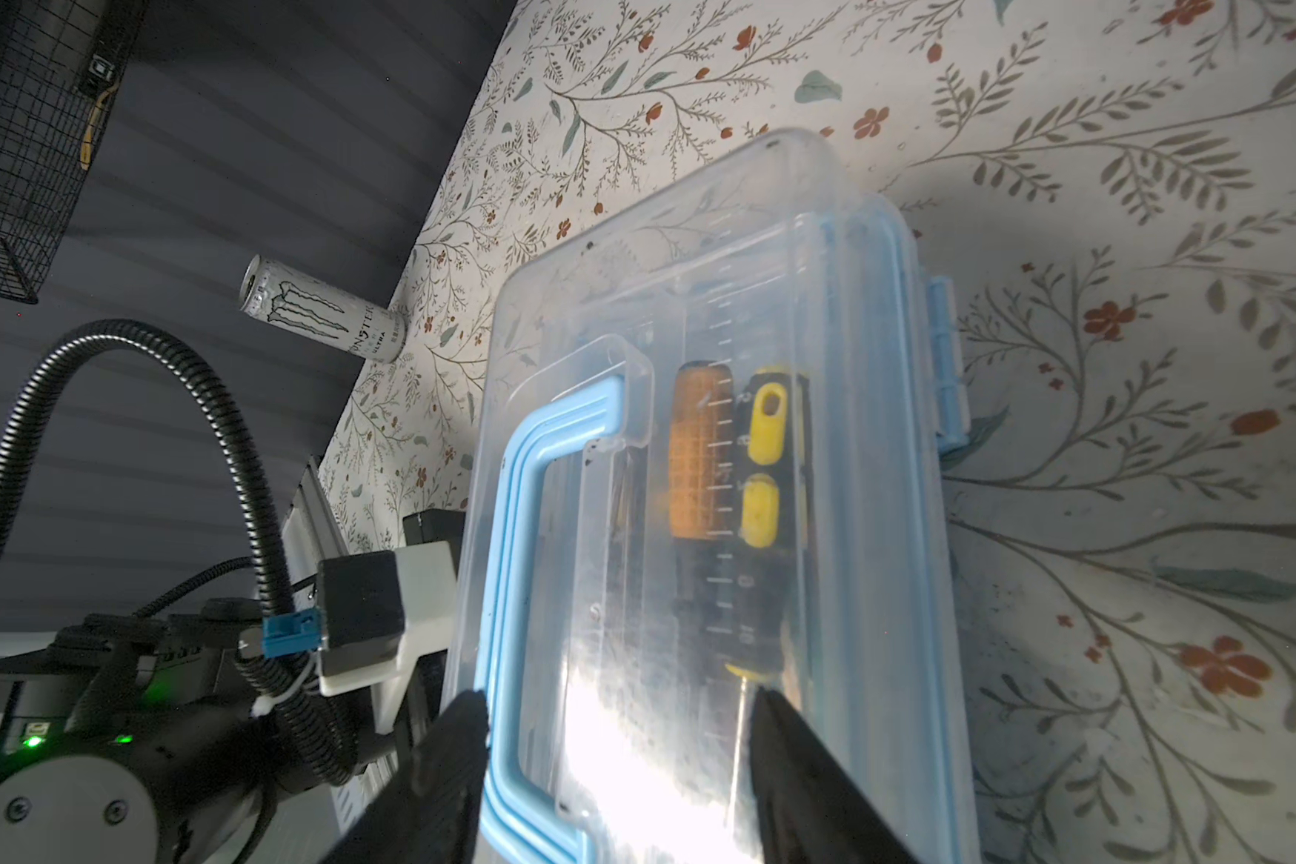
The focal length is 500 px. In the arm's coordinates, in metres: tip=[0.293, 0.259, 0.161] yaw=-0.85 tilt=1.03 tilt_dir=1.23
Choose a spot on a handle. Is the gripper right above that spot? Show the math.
Handle: at (549, 850)
Where the gripper would land: (697, 703)
Offset right in the picture ≈ -0.047 m
Offset up in the picture ≈ -0.035 m
Picture right, in the arm's axes = (cos(yaw), sin(yaw)) = (cos(-0.85), sin(-0.85)) = (0.660, -0.751)
Picture up, in the arm's axes = (-sin(yaw), cos(yaw)) = (0.751, 0.660)
Move = offset right * picture right + offset up * picture up = -0.047 * (0.660, -0.751) + (-0.035) * (0.751, 0.660) = (-0.057, 0.012) m
New position = tip + move = (0.293, 0.259) + (-0.057, 0.012) = (0.236, 0.271) m
Distance to move = sqrt((-0.057)^2 + 0.012^2) = 0.058 m
Lined up (within 0.02 m)? 0.058 >= 0.02, so no
